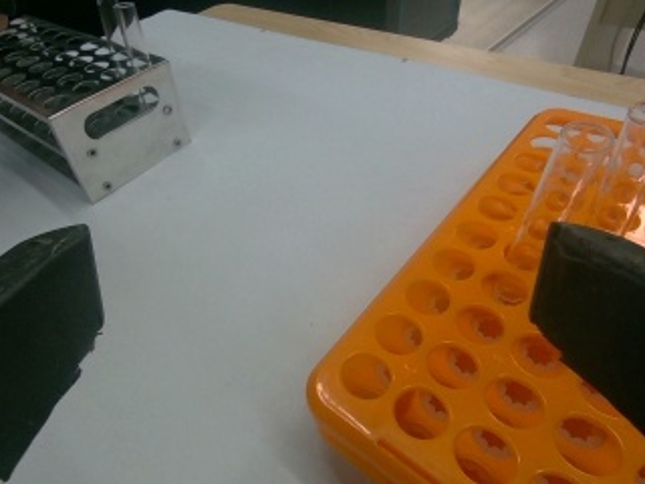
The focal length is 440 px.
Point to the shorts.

shorts not found

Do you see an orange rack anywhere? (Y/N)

Y

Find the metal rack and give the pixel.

(119, 132)

